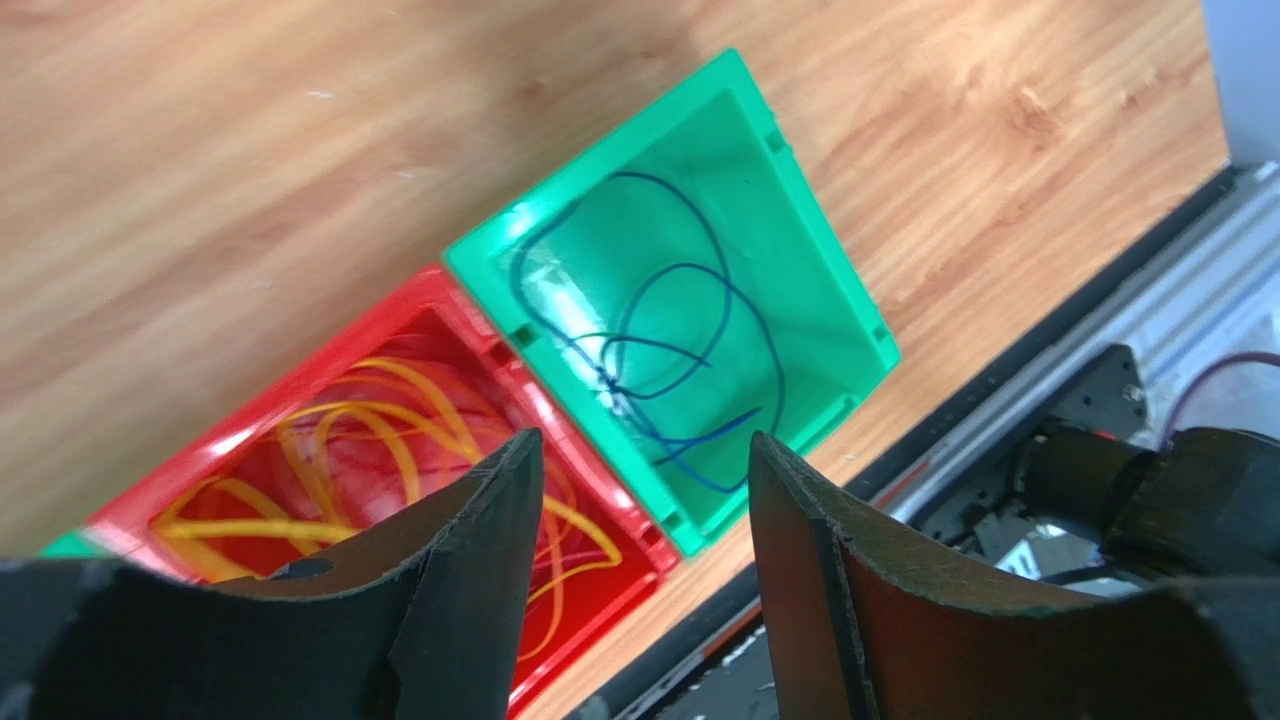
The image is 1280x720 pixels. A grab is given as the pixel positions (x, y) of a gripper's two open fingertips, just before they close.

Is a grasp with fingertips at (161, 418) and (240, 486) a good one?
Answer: No

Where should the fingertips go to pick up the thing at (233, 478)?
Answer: [[492, 458], [612, 353]]

